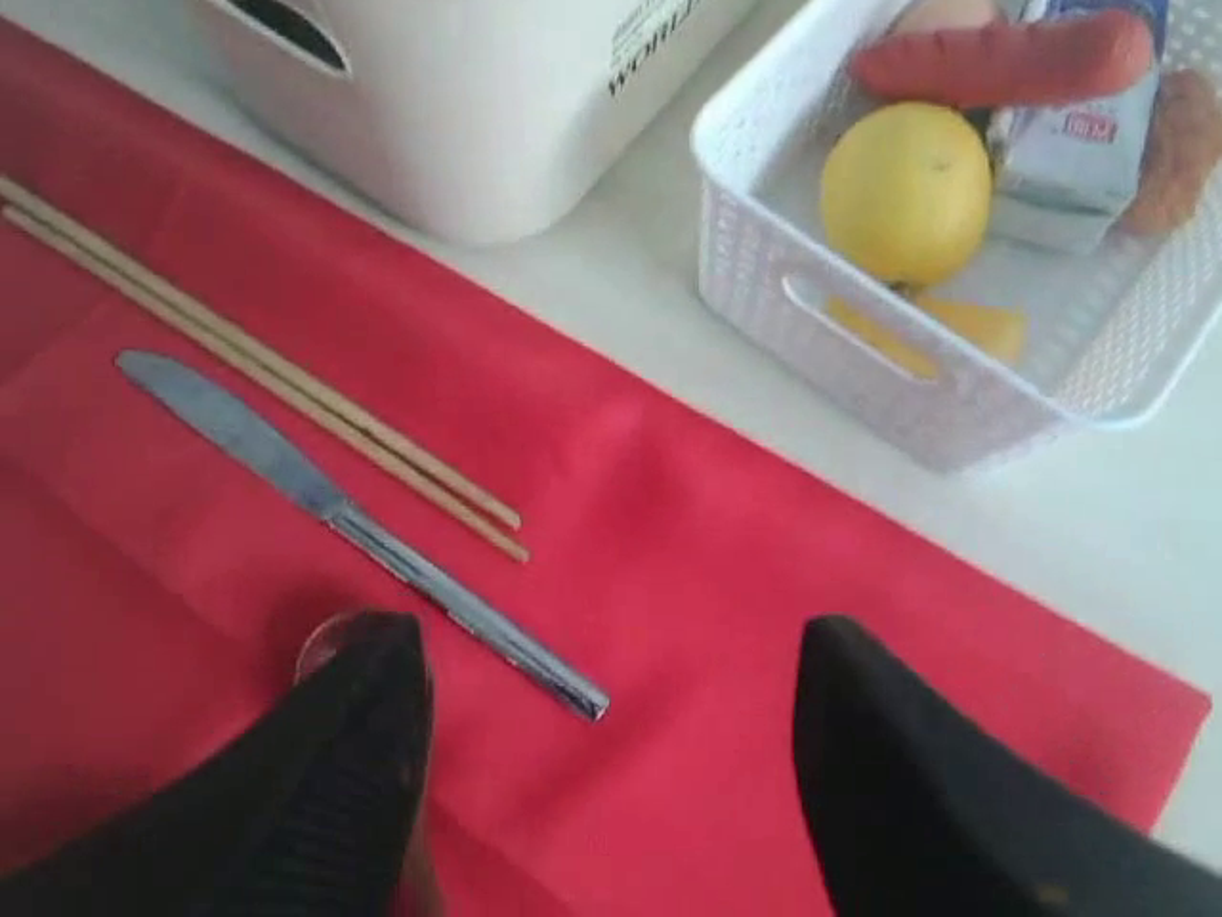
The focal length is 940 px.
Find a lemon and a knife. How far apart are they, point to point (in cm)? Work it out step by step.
Lemon: pixel (907, 191), depth ≈ 30.4 cm
Knife: pixel (365, 533), depth ≈ 31.3 cm
Gap in the image plane ≈ 20.9 cm
Depth gap = 31.3 - 30.4 = 0.9 cm
Total distance = √(gap in the image plane² + depth gap²) = √(20.9² + 0.9²) = 20.9 cm
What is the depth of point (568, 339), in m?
0.335
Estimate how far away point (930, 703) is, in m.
0.093
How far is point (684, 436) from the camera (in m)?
0.324
